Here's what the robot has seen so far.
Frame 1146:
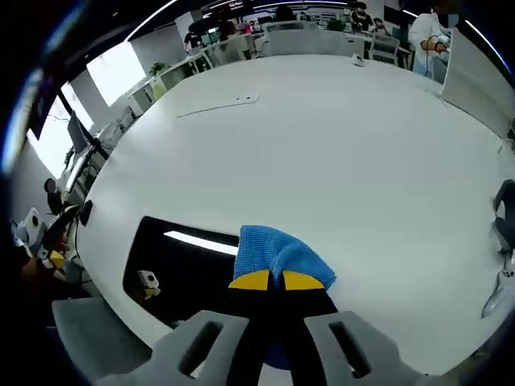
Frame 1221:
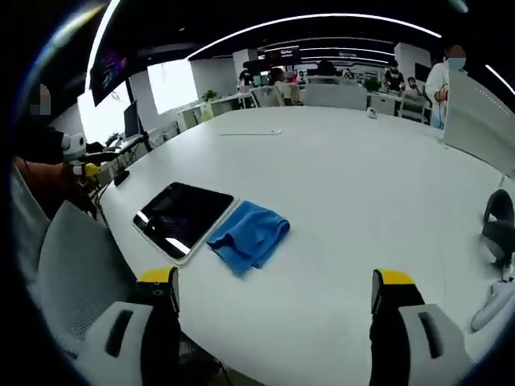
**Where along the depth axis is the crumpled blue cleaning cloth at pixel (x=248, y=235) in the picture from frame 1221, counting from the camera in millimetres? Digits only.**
223

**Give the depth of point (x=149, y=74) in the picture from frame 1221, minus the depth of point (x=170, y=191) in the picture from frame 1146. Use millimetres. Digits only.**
2558

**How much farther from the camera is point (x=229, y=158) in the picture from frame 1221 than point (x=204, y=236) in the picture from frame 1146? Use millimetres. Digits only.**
251

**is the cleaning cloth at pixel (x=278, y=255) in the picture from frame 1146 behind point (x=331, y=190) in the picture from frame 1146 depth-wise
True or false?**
False.

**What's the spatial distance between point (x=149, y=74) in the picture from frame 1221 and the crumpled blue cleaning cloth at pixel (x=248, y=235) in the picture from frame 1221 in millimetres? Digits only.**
5299

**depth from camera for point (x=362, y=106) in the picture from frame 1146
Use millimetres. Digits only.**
319

